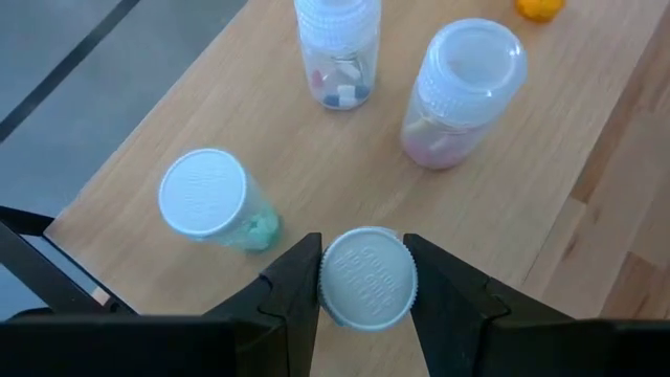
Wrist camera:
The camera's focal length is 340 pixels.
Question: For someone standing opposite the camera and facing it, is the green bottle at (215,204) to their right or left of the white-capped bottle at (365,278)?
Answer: Right.

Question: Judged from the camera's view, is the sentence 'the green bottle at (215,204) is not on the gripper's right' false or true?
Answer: True.

